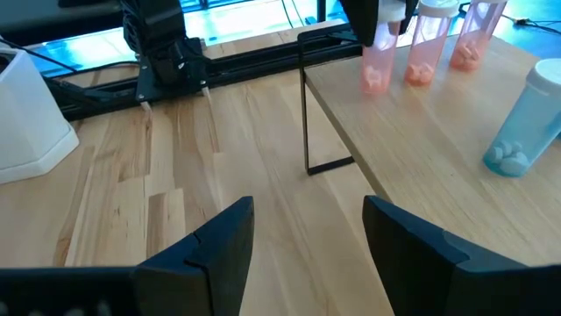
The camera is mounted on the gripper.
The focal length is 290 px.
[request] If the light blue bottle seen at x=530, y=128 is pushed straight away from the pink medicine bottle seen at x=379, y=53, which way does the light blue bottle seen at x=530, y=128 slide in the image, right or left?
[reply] right
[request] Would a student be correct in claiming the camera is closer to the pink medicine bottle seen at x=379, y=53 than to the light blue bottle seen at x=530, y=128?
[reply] no
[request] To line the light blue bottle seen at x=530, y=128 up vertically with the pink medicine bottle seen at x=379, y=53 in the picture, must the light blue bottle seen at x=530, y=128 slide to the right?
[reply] no
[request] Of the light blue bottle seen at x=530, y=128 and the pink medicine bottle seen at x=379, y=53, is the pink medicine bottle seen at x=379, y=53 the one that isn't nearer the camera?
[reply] yes
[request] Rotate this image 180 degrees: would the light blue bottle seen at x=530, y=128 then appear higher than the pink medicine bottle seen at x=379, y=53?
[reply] yes
